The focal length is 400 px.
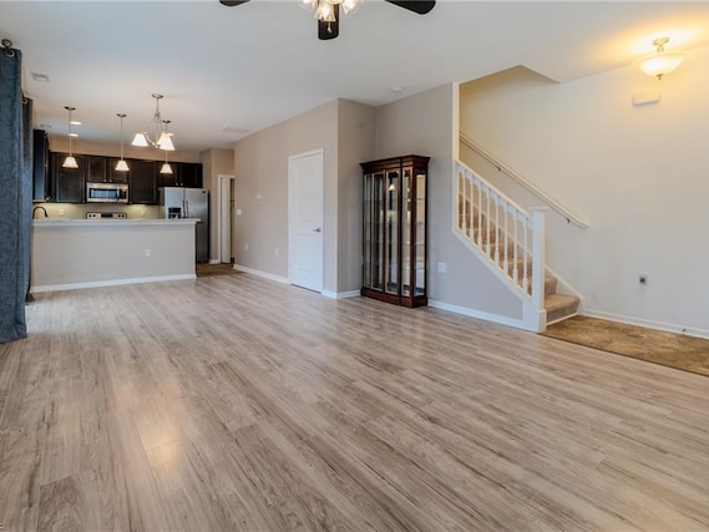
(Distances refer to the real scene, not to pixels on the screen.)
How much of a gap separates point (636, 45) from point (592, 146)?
1.06 metres

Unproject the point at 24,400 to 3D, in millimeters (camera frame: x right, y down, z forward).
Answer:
(-1902, 776, 2327)

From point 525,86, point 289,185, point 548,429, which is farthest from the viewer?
point 289,185

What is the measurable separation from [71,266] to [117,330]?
2895 millimetres

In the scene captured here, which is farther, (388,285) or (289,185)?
(289,185)

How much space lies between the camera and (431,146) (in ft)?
15.8

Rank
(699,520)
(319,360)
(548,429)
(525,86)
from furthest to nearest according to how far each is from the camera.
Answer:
(525,86)
(319,360)
(548,429)
(699,520)

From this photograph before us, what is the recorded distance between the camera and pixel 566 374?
2747 mm

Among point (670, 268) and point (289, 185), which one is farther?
point (289, 185)

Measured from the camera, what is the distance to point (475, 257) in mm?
4372

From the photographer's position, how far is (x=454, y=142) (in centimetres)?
459

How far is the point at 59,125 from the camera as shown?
6.91 metres

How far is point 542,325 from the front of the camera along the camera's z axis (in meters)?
3.79

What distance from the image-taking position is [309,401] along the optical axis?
2.33 meters

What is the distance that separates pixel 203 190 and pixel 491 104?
665cm

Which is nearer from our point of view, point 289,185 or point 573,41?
point 573,41

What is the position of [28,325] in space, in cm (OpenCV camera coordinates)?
(-317, 58, 393)

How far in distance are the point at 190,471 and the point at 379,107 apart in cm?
505

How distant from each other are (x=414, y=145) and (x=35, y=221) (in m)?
5.28

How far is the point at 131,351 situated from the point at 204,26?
2705mm

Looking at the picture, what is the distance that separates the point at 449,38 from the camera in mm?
3422

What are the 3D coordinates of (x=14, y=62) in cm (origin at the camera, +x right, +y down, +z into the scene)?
(-290, -173, 345)

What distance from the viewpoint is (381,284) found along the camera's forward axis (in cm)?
525
